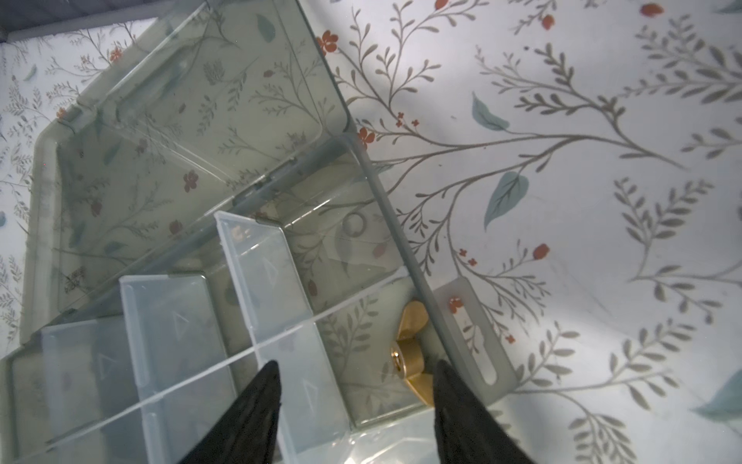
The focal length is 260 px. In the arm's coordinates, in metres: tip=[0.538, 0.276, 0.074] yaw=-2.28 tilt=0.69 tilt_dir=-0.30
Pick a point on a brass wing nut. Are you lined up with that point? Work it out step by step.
Brass wing nut: pixel (407, 353)
Going straight down, the gripper lands at: (390, 340)
Error right in the picture: about 0.012 m
Error up in the picture: about -0.002 m
Picture right, in the arm's axes = (cos(yaw), sin(yaw)) = (cos(-2.28), sin(-2.28)) = (-0.651, -0.759)
Picture up, in the arm's axes = (-sin(yaw), cos(yaw)) = (0.759, -0.651)
Move = error right * picture right + error up * picture up = 0.012 * (-0.651, -0.759) + (-0.002) * (0.759, -0.651) = (-0.009, -0.008) m
New position = tip + move = (0.538, 0.276) + (-0.009, -0.008) = (0.529, 0.268) m
Length of the move = sqrt((-0.009)^2 + (-0.008)^2) = 0.012 m
Lined up (within 0.02 m)? 0.012 < 0.02, so yes
